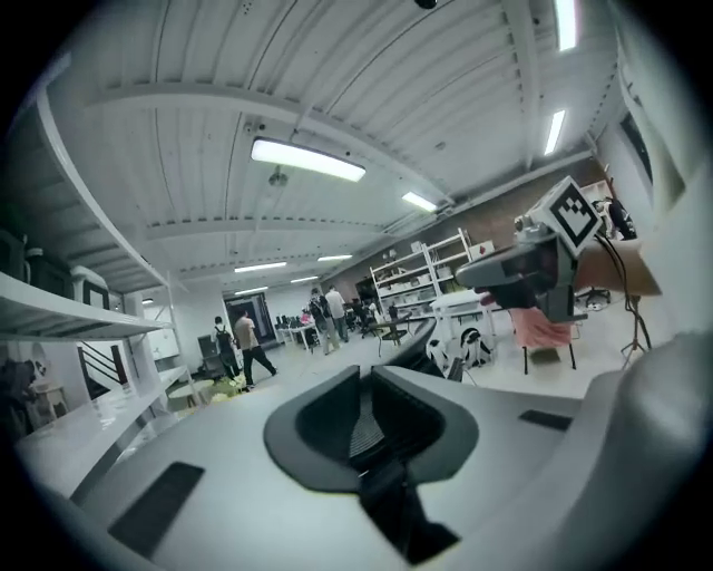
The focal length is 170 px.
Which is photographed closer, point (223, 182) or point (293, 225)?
point (223, 182)

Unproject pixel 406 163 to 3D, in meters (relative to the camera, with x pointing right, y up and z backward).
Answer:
(0.657, 1.723, -2.029)

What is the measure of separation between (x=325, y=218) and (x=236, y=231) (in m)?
1.71

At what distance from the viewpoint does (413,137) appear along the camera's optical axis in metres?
1.67

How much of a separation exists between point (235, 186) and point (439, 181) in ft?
11.28

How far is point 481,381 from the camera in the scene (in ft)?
4.62

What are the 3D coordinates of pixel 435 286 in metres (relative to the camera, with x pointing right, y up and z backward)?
(1.940, -0.031, -4.104)

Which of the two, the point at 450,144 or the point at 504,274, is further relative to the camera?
the point at 450,144

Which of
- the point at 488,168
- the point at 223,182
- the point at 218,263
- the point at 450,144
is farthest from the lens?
the point at 218,263

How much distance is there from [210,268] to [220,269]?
0.836 feet

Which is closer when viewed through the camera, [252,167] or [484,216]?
[252,167]

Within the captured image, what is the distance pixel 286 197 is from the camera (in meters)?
2.25

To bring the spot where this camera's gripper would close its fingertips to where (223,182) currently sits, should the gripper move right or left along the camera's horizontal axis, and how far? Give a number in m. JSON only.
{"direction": "left", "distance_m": 1.623}

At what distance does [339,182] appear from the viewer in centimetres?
229.1

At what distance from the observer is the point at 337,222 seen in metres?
3.62

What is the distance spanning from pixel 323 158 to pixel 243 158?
0.91 m

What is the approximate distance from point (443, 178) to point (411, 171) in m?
1.19

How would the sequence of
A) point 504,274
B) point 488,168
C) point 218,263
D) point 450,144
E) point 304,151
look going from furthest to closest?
point 218,263 → point 488,168 → point 450,144 → point 304,151 → point 504,274

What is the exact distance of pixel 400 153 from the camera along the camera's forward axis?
1.94 meters

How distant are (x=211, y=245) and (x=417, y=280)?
4.91 m

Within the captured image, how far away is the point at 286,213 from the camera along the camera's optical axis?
105.06 inches

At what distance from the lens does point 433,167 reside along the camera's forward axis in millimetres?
2379

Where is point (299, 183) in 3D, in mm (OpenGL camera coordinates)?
(-839, 1408, -2047)

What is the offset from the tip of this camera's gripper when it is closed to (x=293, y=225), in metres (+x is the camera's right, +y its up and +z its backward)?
(-1.244, 1.160, -2.816)

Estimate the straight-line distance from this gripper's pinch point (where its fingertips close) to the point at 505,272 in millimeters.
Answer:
169

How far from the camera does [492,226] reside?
10.976 feet
